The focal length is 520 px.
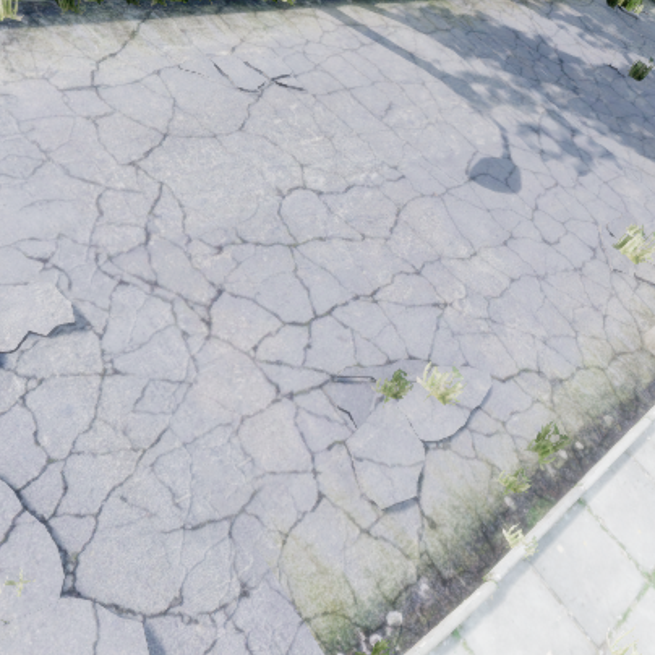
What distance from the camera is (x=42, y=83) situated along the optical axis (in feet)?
21.0

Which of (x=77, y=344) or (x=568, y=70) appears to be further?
(x=568, y=70)

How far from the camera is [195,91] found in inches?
282

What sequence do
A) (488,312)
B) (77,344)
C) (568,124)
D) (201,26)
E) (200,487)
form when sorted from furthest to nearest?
(568,124), (201,26), (488,312), (77,344), (200,487)

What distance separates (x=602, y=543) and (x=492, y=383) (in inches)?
73.9

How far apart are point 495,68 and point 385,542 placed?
364 inches

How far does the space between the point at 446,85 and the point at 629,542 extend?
7.63 metres

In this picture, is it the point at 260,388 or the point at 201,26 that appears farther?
the point at 201,26

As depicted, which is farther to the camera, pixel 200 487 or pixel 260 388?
pixel 260 388

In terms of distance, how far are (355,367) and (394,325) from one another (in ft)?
2.79

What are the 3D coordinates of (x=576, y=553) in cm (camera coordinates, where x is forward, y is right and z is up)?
(483, 238, -217)

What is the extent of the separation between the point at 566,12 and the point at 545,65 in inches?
132

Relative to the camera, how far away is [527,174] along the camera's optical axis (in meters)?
8.37

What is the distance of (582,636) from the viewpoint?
439 cm

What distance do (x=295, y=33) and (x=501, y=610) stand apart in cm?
871

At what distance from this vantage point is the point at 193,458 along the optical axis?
14.3 ft

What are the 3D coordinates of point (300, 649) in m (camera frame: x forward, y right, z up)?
(3.75, -0.20, -2.42)

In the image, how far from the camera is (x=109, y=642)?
340 centimetres

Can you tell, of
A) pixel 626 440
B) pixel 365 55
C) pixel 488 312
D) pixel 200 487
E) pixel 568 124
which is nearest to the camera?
pixel 200 487

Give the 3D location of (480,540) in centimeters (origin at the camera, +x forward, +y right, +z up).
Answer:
(464, 140, -196)

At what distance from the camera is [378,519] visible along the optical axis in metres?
4.49

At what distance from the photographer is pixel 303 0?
946 cm

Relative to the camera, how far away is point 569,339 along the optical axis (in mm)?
6494
